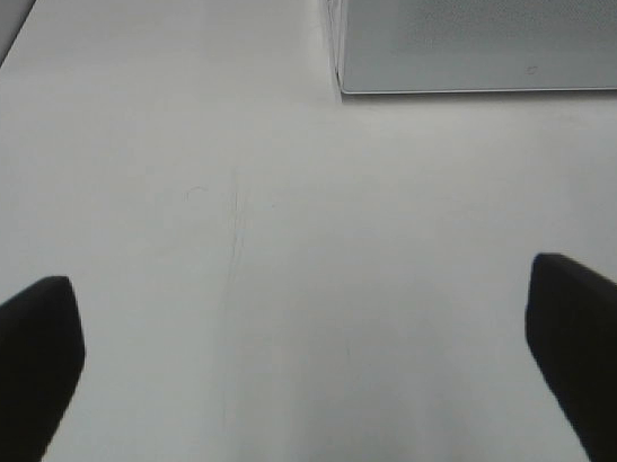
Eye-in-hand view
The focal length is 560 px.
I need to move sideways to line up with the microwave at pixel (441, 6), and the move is 12cm to the right.
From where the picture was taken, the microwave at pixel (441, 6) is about 46cm away.
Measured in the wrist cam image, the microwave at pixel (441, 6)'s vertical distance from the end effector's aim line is 3cm up.
